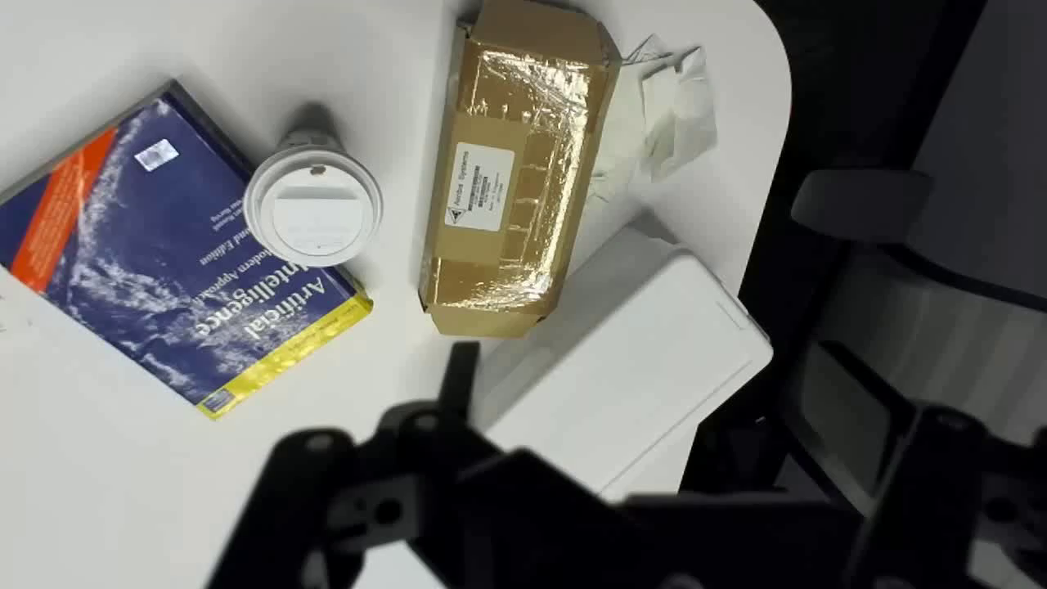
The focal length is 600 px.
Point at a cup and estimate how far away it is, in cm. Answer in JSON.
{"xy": [312, 208], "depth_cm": 41.9}
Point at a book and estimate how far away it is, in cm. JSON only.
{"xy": [172, 269], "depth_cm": 49.6}
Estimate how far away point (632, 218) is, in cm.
66.1
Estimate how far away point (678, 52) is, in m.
0.58
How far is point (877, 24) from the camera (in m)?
1.54
